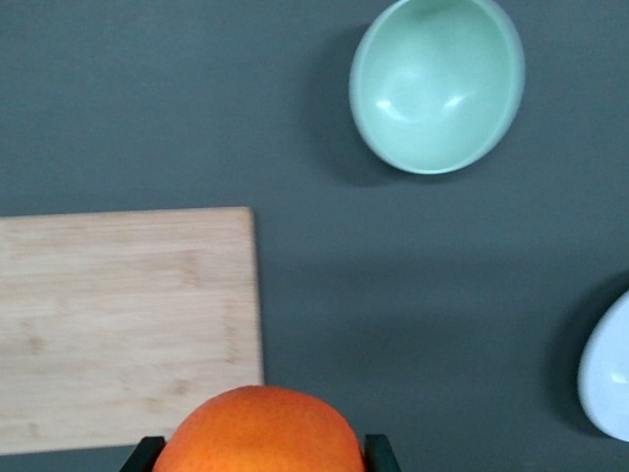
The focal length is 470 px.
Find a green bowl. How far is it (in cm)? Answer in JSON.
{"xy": [436, 82], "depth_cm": 40.8}
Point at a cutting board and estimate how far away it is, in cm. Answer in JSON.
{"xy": [61, 331], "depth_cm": 44.4}
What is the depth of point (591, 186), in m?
0.46
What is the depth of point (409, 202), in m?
0.45
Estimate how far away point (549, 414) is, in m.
0.55
